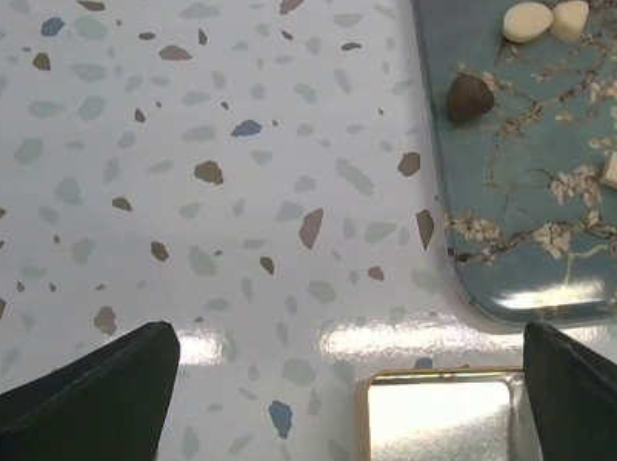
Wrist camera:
Which way should I jog the tool to line it up with the chocolate seen at [468, 99], left or right?
(1) right
(2) left
(1)
Along the approach axis only, how far from the fingertips to the chocolate seen at [468, 99]?
(1) 24.8 cm
(2) 15.0 cm
(1)
